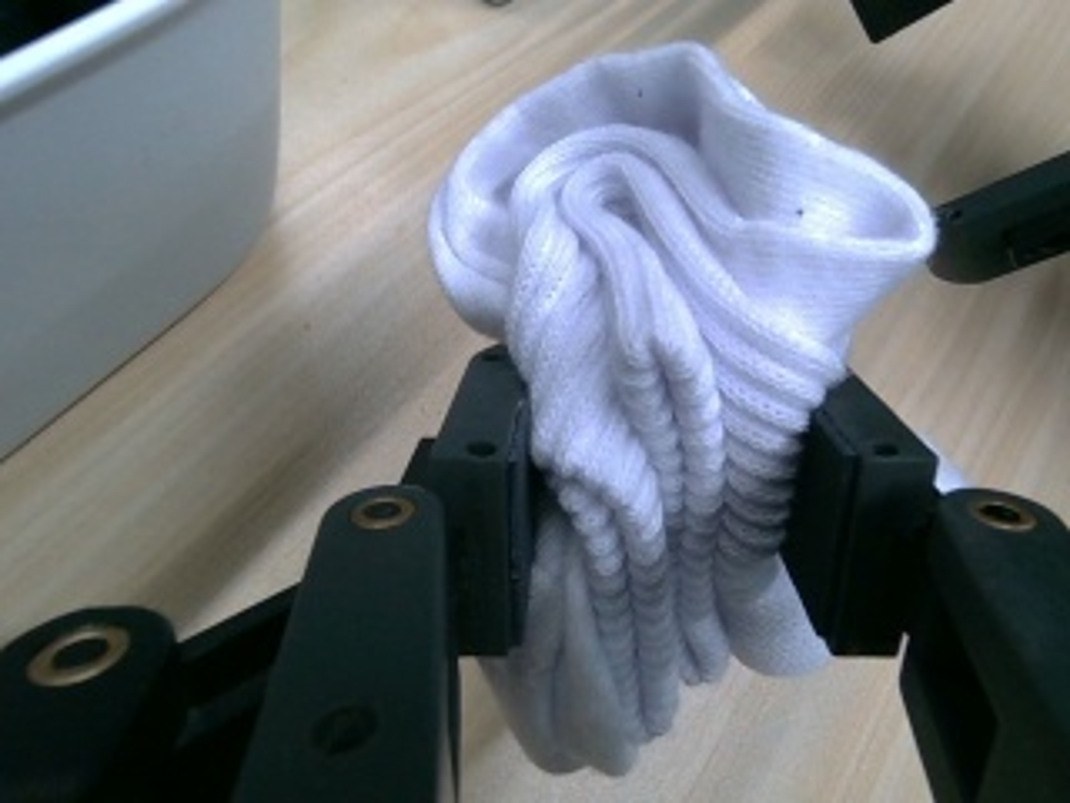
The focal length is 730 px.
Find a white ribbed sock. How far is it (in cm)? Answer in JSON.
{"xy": [673, 242], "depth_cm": 8.9}
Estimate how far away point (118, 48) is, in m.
0.08
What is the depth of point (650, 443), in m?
0.09
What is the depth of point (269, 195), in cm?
13.6
